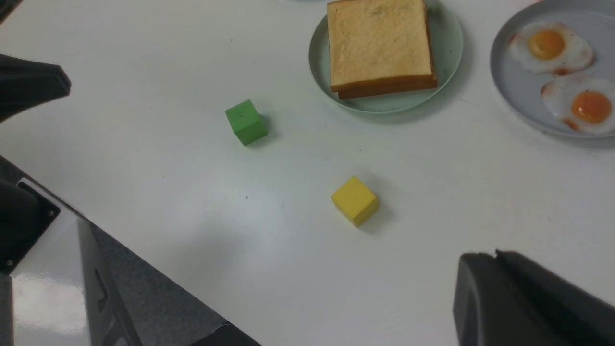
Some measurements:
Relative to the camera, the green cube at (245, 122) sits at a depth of 515 millimeters.
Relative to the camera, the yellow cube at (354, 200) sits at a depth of 455 millimeters.
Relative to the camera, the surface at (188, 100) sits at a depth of 590 millimeters.
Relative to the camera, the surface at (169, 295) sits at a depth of 1291 millimeters.
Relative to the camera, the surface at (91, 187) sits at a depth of 565 millimeters.
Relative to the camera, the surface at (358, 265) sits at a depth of 461 millimeters.
